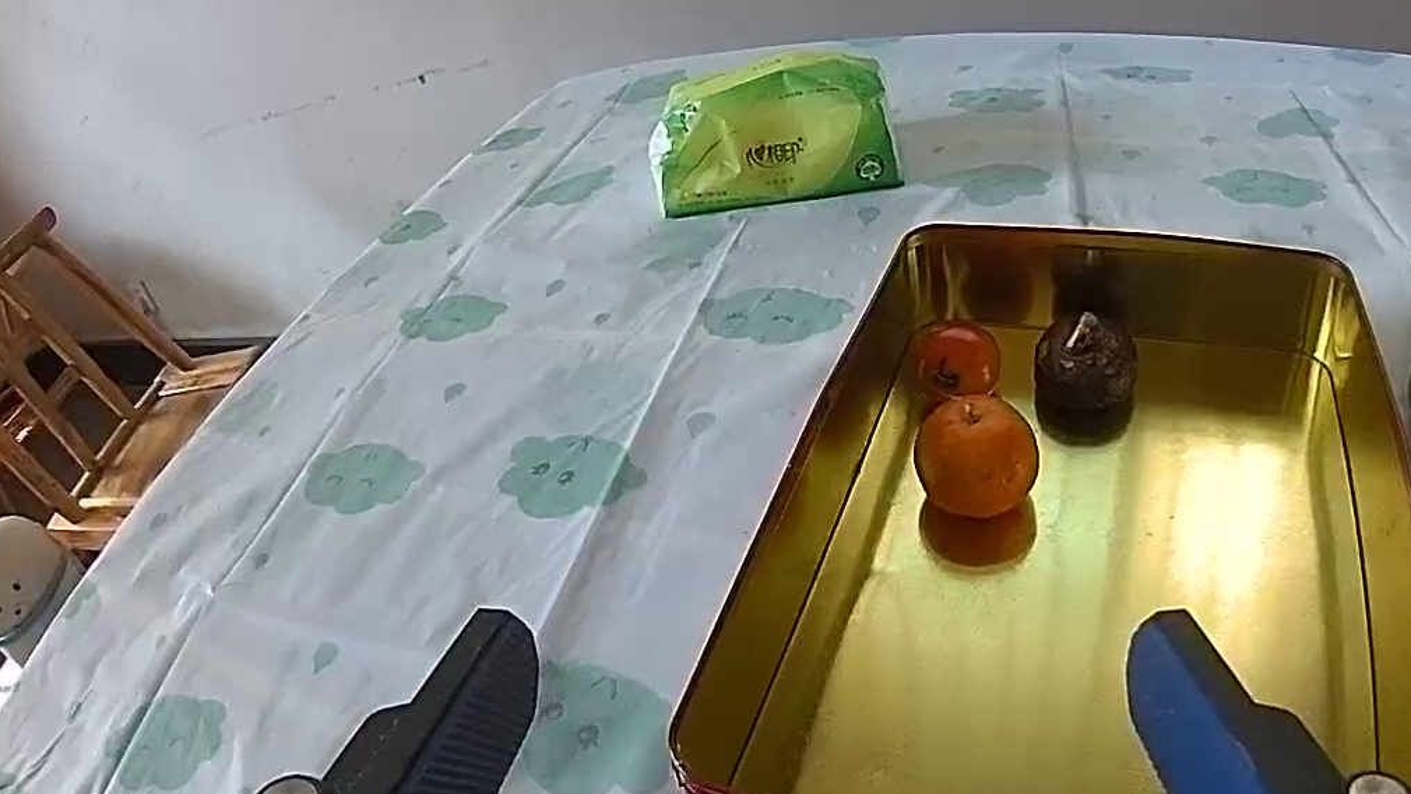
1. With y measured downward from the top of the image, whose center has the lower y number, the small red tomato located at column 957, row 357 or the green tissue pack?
The green tissue pack
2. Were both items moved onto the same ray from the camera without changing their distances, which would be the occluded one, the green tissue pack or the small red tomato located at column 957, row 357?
The green tissue pack
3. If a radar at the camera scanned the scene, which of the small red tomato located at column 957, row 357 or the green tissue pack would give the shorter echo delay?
The small red tomato
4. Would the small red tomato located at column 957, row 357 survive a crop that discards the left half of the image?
Yes
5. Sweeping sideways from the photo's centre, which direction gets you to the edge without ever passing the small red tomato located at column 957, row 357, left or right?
Left
